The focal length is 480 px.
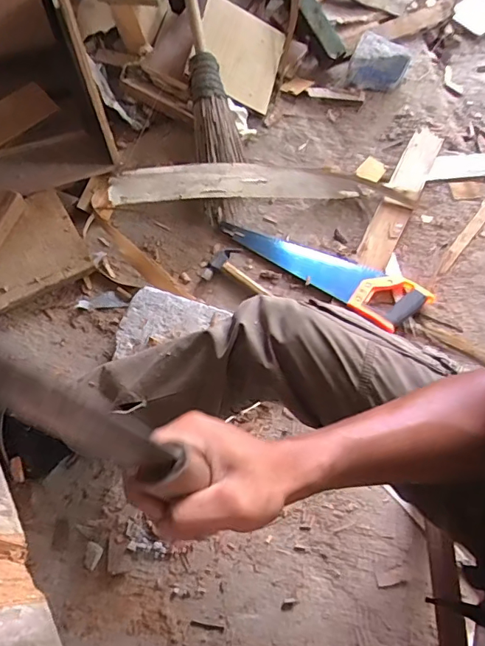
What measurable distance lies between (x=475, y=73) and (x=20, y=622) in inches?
57.56

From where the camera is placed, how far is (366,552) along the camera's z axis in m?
0.753

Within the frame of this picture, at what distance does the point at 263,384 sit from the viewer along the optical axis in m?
0.575

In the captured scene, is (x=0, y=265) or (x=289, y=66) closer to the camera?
(x=0, y=265)

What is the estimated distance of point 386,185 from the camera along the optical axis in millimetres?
1025

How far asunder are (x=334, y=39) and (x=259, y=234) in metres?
0.556

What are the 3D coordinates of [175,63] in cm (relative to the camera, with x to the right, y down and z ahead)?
(-14.7, -56.8, 105.0)

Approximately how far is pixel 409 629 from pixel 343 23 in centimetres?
132.3

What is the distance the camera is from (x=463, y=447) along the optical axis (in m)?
0.400

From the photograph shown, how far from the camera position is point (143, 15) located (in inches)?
44.93

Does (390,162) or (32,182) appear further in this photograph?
(390,162)

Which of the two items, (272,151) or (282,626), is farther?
(272,151)

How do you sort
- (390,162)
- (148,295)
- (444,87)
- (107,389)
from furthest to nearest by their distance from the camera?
(444,87)
(390,162)
(148,295)
(107,389)

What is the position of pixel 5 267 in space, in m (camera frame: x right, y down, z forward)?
(-0.440, -0.103, 0.892)

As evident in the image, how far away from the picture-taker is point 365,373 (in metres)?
0.535

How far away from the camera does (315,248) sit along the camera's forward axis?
976 mm

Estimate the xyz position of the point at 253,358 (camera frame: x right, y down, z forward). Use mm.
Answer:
(13, 42, 571)

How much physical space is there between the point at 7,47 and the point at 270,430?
100.6 cm

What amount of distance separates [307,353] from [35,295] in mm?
610

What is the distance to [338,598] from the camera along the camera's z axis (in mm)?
729

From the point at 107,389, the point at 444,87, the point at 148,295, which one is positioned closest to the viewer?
the point at 107,389

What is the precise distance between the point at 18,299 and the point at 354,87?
889 millimetres

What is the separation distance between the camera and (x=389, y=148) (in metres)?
1.093
